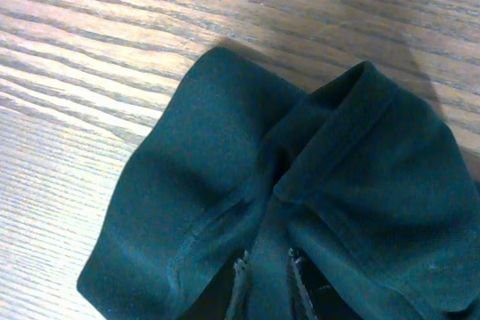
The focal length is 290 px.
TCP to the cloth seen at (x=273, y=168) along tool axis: 6.0 centimetres.
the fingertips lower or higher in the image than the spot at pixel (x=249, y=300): Higher.
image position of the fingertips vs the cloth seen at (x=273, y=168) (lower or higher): Lower.
